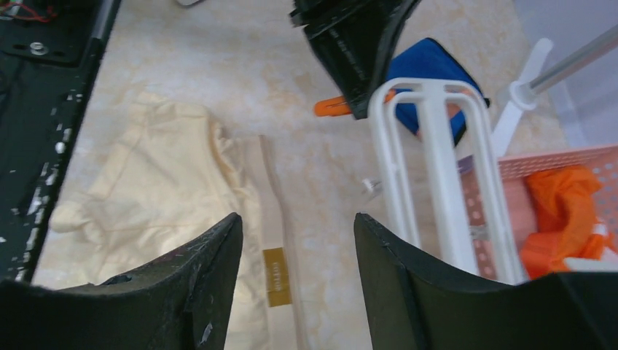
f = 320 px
Quick one: the small yellowish label relative to the gripper fingertips, in cm, axes x forward, y left, z up?
16.8, 2.8, -8.1
